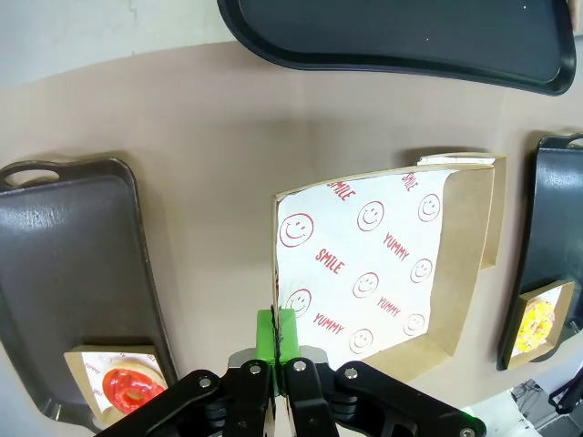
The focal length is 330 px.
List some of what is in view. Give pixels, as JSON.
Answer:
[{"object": "box wall", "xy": [463, 259]}]

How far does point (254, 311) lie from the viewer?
1.245 ft

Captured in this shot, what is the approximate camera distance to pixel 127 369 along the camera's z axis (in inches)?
13.75

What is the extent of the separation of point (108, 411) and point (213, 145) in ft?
1.285

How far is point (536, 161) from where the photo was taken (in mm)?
354

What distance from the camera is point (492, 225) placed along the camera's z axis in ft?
1.223

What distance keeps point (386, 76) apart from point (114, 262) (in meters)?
0.365

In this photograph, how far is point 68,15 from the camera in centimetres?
25.8

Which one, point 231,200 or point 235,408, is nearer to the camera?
point 235,408

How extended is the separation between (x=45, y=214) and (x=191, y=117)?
209 millimetres

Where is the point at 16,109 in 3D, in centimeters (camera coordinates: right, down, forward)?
(-31.6, -13.5, 27.8)

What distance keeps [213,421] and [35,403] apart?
52.8cm

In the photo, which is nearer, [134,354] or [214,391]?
[214,391]

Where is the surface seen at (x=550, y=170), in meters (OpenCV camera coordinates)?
(0.398, -0.081, 0.378)

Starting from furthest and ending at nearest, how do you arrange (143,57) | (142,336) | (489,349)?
(489,349), (142,336), (143,57)

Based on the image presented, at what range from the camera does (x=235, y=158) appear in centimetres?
32.9

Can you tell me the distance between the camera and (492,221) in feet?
1.221

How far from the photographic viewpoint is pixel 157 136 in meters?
0.313
